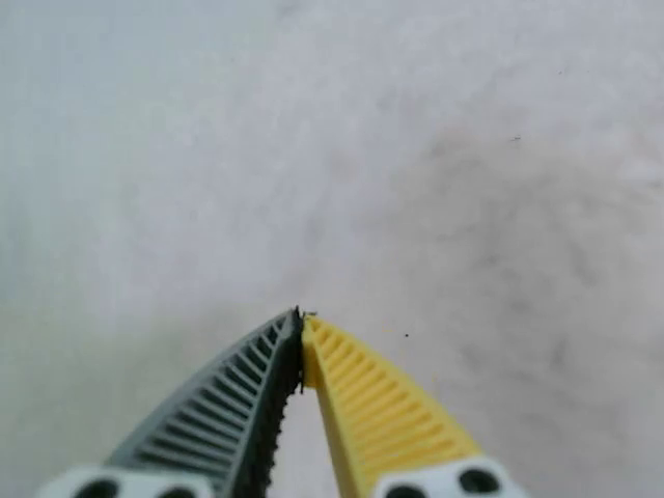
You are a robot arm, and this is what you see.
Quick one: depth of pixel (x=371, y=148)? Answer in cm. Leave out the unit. 18.8
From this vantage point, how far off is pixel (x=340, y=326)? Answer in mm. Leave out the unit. 164
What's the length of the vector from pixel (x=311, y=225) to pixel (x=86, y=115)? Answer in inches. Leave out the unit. 4.3
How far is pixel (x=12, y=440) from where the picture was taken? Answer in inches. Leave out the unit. 6.1
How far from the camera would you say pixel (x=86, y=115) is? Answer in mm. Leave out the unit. 199
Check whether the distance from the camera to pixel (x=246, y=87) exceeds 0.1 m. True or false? true
